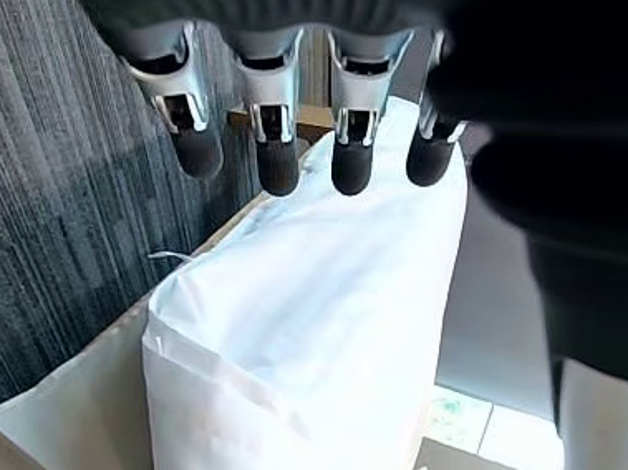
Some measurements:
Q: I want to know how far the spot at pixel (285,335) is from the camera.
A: 21.3 inches.
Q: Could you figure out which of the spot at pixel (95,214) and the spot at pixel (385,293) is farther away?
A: The spot at pixel (95,214).
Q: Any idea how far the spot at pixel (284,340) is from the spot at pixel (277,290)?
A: 3.6 inches.
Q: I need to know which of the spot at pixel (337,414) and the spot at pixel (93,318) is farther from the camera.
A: The spot at pixel (93,318).
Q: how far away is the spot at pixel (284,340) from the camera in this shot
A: 21.1 inches.
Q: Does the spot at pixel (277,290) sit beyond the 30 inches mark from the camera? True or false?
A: False.
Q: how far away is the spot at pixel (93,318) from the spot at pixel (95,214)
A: 7.4 inches.
